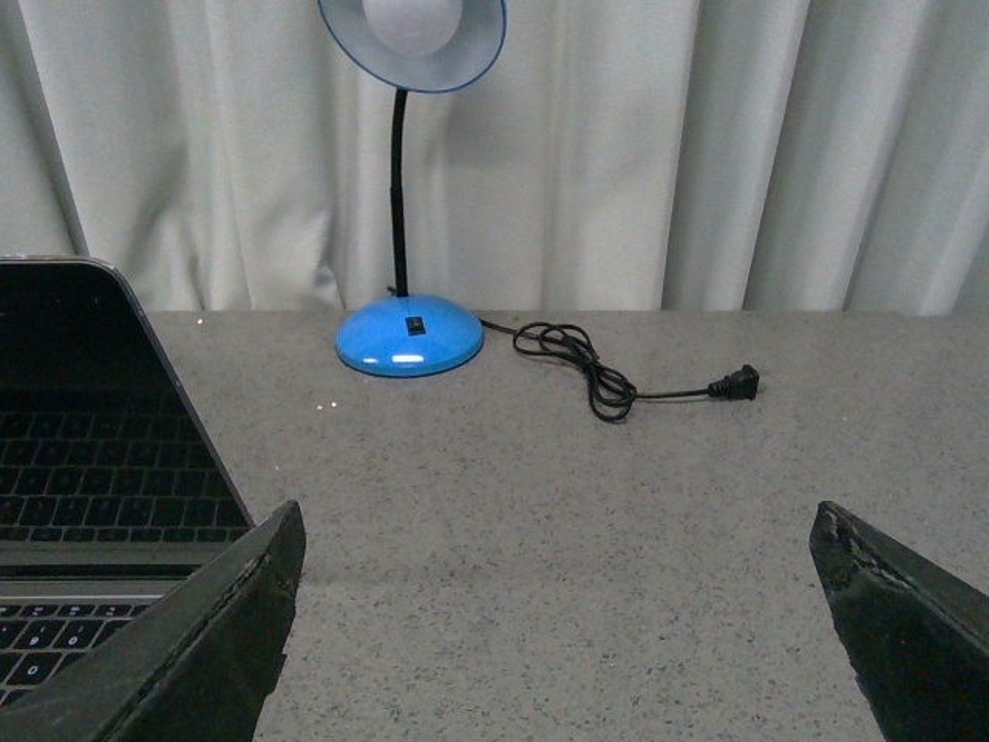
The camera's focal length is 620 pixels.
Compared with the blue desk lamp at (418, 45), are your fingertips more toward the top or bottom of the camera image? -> bottom
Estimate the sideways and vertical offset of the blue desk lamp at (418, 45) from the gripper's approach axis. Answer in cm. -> left 5.7 and up 5.9
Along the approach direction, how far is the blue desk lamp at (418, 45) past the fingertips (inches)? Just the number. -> 14.1
